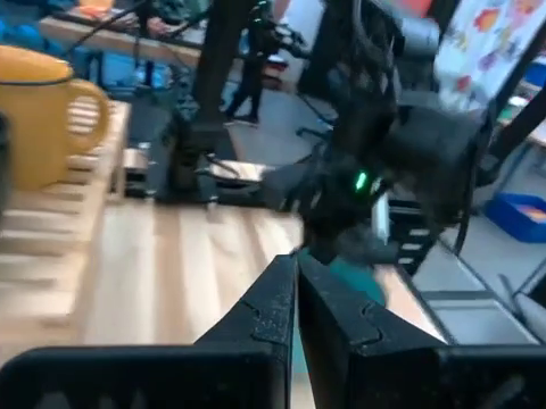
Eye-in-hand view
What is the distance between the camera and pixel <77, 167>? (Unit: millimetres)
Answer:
364 millimetres
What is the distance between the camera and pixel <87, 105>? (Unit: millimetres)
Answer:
385 millimetres
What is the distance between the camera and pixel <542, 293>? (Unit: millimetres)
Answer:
1990 millimetres
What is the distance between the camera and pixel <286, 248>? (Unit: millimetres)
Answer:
654 millimetres
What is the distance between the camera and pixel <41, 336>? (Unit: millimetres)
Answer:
223 millimetres
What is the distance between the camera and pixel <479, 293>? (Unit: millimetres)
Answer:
2339 millimetres
